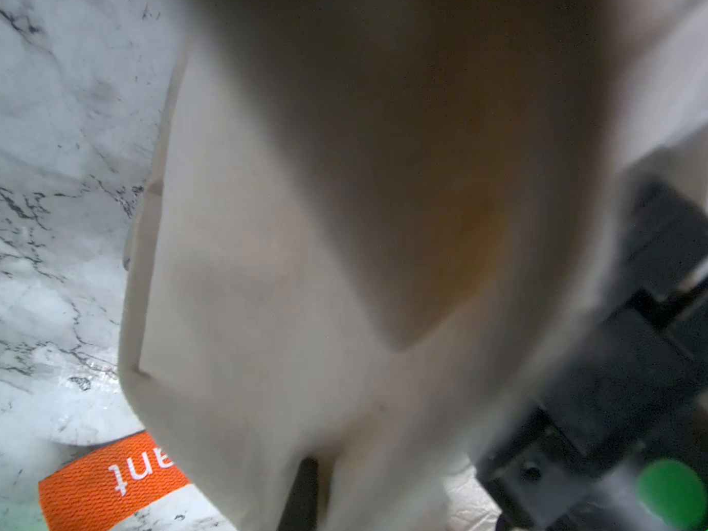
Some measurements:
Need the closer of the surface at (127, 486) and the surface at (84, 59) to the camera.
the surface at (84, 59)

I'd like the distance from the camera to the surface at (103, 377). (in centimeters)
16.5 cm

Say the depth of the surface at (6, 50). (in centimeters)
13.7 cm

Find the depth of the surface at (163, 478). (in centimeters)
18.0 cm

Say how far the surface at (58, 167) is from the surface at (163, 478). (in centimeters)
16.2 cm

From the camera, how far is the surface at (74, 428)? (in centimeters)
16.2 cm

